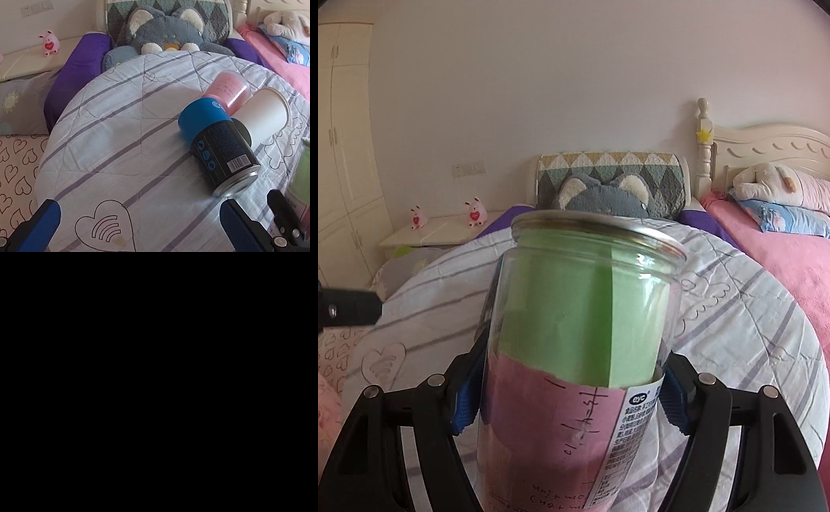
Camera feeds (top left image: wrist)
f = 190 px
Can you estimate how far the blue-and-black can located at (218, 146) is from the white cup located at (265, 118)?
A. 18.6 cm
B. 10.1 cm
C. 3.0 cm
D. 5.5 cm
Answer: B
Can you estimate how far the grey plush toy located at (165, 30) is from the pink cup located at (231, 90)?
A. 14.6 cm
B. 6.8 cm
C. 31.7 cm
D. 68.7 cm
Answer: D
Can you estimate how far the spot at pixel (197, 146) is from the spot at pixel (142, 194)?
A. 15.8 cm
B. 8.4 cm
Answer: B
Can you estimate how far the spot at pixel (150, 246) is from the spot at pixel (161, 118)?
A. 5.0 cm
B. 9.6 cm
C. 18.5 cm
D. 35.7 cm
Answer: C
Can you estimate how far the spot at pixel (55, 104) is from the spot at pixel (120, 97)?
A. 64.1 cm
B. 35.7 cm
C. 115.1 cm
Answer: B
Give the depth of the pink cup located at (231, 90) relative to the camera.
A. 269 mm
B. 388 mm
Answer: A
